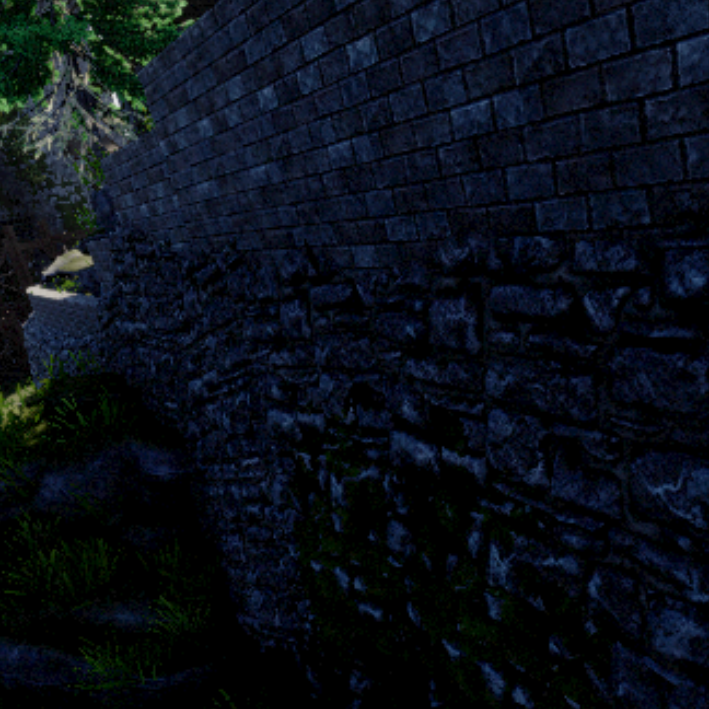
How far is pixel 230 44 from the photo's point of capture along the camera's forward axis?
6151 mm

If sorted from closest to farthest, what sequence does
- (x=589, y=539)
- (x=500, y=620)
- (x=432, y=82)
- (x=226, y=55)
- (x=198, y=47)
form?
(x=589, y=539), (x=432, y=82), (x=500, y=620), (x=226, y=55), (x=198, y=47)

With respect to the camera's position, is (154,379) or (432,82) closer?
(432,82)

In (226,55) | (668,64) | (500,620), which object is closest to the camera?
(668,64)

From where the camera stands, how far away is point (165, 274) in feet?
32.3

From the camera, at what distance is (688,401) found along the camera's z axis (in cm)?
301

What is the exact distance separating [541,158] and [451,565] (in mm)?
2879

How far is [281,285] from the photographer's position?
6.78 metres

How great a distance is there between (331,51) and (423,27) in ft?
3.40

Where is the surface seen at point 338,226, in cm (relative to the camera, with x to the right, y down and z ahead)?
(-9, -99, 561)

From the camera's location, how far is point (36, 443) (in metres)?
11.1

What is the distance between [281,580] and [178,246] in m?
4.34

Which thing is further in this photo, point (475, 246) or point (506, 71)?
point (475, 246)

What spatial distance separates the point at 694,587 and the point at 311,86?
4.19m

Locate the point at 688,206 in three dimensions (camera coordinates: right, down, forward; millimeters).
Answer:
(1458, -638, 2921)

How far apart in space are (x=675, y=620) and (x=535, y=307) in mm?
1755

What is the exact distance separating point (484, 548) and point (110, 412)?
8.34 metres

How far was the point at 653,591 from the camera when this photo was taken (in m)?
3.37

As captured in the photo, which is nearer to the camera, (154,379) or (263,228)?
(263,228)

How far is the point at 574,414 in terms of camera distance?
12.0 feet

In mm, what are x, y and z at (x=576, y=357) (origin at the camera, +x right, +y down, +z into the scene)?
(1192, 23, 3606)

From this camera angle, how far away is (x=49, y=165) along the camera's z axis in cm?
4454

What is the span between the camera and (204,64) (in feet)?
22.1
